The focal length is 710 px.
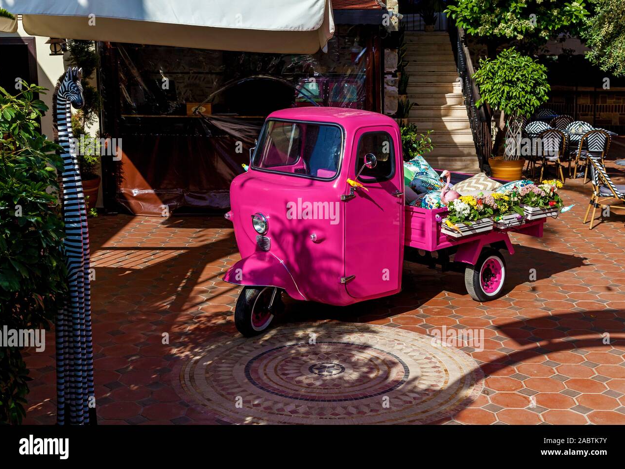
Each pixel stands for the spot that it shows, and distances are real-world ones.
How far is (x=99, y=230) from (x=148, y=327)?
4.66m

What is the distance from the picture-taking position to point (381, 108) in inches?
500

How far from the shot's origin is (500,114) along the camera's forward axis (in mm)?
17044

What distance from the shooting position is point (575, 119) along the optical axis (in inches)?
928

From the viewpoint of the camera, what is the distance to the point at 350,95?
12664 mm

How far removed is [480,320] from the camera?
7.60m

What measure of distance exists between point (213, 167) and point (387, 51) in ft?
12.3

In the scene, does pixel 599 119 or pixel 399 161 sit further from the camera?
pixel 599 119

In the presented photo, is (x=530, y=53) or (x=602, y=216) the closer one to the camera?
(x=602, y=216)

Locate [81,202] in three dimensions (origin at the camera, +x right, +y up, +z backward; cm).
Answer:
(-138, 19, -426)

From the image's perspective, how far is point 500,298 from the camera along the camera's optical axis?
27.3 feet

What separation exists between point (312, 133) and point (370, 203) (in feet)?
3.14

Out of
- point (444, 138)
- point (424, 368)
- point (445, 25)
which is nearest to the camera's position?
point (424, 368)

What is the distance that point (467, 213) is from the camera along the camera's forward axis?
7.44 metres

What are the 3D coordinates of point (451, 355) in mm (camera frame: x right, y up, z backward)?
(1304, -1127, -6679)

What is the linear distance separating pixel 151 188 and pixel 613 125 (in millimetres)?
17222

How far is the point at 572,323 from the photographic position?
7.44 metres

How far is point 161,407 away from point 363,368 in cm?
182

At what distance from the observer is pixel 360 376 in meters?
6.23

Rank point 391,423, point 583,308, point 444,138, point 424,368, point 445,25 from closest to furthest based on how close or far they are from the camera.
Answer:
point 391,423
point 424,368
point 583,308
point 444,138
point 445,25

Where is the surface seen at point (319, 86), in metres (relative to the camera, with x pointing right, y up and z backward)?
(0.12, 2.64, -12.70)

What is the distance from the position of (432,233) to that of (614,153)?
46.9 feet
